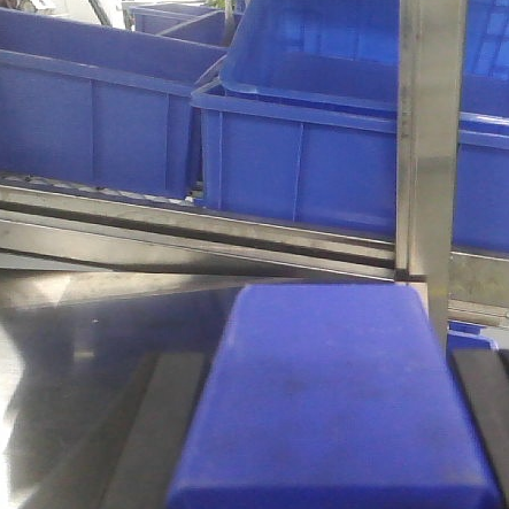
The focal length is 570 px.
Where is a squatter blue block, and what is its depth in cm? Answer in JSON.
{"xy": [332, 423], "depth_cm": 8.6}
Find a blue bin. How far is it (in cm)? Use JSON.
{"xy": [69, 101], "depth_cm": 73.7}
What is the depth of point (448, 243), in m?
0.635
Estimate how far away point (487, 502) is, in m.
0.074
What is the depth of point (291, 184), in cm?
70.9
